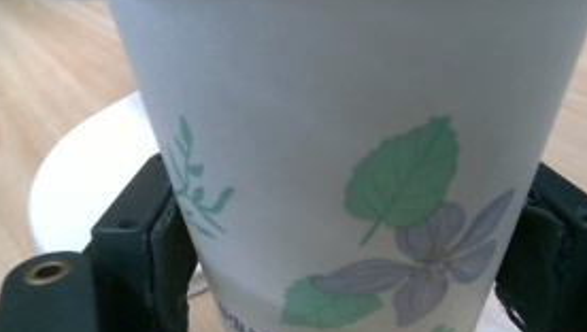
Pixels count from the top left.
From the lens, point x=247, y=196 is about 54 mm away.
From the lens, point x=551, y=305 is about 73 mm away.
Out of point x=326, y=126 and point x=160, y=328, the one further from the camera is point x=160, y=328.
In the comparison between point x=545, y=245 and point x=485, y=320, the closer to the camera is point x=545, y=245.
